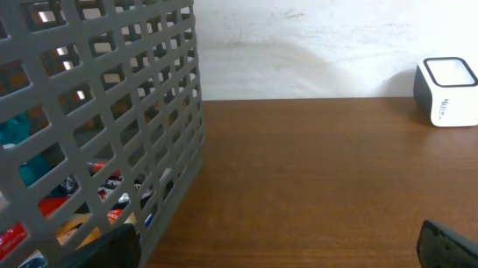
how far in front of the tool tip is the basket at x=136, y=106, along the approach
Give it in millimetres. The basket at x=136, y=106: 149 millimeters.
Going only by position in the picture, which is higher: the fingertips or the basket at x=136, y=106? In the picture, the basket at x=136, y=106 appears higher than the fingertips.
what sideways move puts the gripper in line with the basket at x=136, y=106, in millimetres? Roughly 118 millimeters left for the basket at x=136, y=106.
